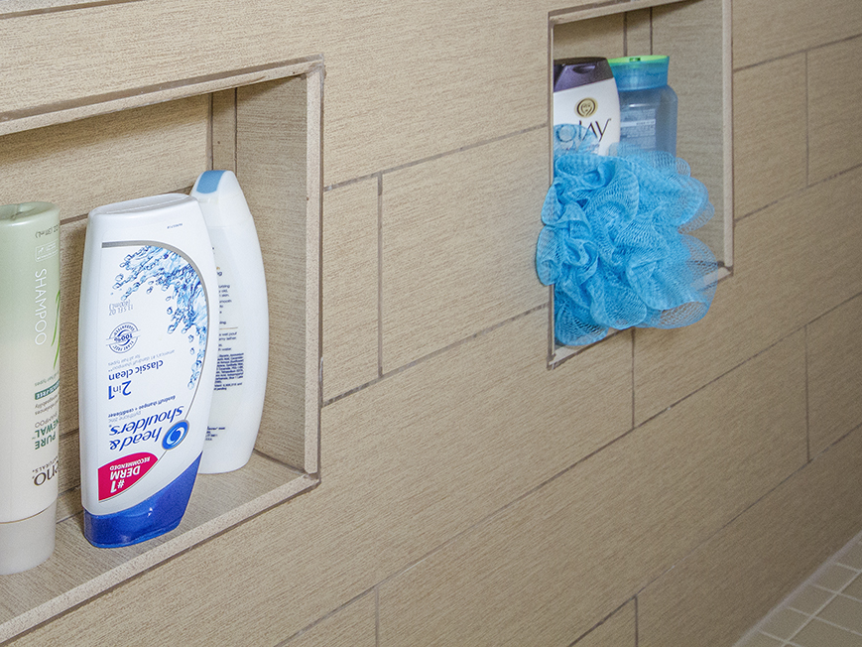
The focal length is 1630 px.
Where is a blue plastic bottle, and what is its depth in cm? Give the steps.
Pixel: (645, 102)
Edges: (637, 57), (655, 148)
Span in pixels = √((655 − 637)² + (148 − 57)²) = 93 px
True span ≈ 8.2 cm
Distance = focal length × true span / span in pixels = 1630 × 8.2 / 93 = 143.7 cm
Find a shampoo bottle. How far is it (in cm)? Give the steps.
Pixel: (12, 384)
Edges: (9, 571), (14, 203)
Span in pixels = √((14 − 9)² + (571 − 203)²) = 368 px
True span ≈ 21.6 cm
Distance = focal length × true span / span in pixels = 1630 × 21.6 / 368 = 95.7 cm
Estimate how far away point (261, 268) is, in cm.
107.7
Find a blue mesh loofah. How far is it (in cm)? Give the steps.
Pixel: (623, 241)
Edges: (575, 127), (642, 324)
Span in pixels = √((642 − 575)² + (324 − 127)²) = 208 px
True span ≈ 16.3 cm
Distance = focal length × true span / span in pixels = 1630 × 16.3 / 208 = 127.7 cm
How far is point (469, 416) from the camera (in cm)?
121.9
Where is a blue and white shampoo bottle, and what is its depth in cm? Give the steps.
Pixel: (142, 363)
Edges: (131, 542), (153, 196)
Span in pixels = √((153 − 131)² + (542 − 196)²) = 347 px
True span ≈ 21.3 cm
Distance = focal length × true span / span in pixels = 1630 × 21.3 / 347 = 100.1 cm
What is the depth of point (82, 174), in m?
1.06
